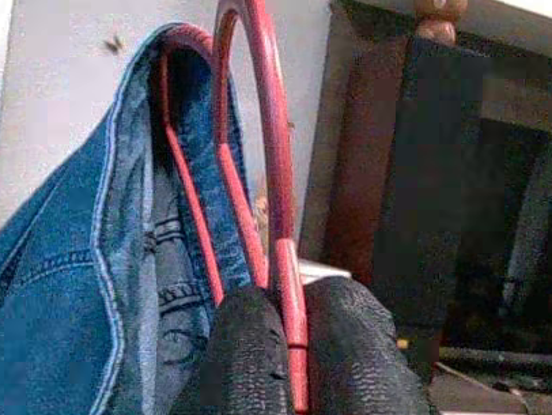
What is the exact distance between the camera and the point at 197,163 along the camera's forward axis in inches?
7.66

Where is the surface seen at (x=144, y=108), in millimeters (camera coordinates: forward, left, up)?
(191, 46, 34)

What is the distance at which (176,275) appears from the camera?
0.584 feet

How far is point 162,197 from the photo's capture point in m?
0.19

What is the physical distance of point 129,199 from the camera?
174 millimetres

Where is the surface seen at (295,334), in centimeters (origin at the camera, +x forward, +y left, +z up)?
(8.0, -0.3, -1.9)

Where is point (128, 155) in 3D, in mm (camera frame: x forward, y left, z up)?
(180, 49, 17)

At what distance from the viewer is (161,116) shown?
0.663 feet

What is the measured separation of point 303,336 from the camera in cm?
8.0

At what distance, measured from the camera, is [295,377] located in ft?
0.24

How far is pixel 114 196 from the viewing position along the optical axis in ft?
0.56

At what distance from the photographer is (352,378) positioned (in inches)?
2.61
